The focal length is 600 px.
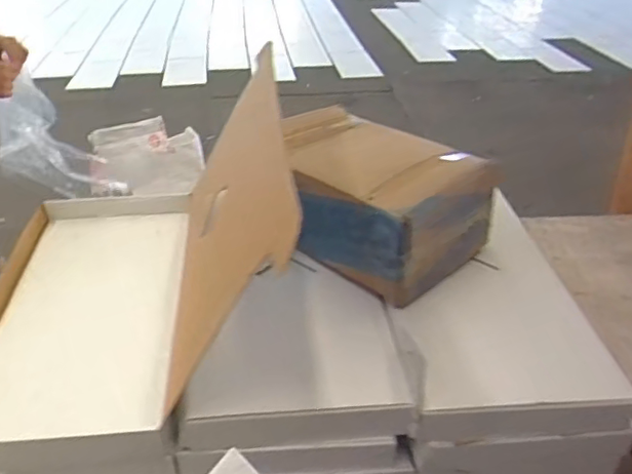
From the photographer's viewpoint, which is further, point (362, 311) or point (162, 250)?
point (162, 250)

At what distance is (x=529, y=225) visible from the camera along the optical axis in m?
1.36

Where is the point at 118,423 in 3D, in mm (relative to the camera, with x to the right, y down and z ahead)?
(-275, 260, 841)

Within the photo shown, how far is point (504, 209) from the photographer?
114.3cm

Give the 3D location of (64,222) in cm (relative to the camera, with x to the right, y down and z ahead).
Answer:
(-53.7, -3.2, 128.5)

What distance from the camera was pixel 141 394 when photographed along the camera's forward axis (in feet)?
2.89

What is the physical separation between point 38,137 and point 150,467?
940 millimetres

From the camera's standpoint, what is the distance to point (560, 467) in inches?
36.44

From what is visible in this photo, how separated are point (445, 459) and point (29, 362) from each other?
67.6cm

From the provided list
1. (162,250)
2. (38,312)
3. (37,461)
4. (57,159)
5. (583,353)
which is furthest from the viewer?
(57,159)

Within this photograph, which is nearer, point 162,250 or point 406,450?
point 406,450

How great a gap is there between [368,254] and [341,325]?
0.434 ft

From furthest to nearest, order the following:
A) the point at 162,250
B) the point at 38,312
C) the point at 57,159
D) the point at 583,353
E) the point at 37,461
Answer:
1. the point at 57,159
2. the point at 162,250
3. the point at 38,312
4. the point at 583,353
5. the point at 37,461

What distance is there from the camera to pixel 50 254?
1194 millimetres

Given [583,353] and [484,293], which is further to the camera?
[484,293]

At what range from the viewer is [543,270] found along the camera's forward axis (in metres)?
1.10

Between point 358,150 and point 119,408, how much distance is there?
55.1 centimetres

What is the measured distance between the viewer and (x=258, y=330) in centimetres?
96.1

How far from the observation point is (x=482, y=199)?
41.55 inches

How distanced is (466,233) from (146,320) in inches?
22.34

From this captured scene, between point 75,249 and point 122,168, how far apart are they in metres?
0.94

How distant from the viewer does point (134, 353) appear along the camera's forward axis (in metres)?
0.97

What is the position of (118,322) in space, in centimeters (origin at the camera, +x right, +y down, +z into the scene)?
(-34.0, 14.8, 103.9)
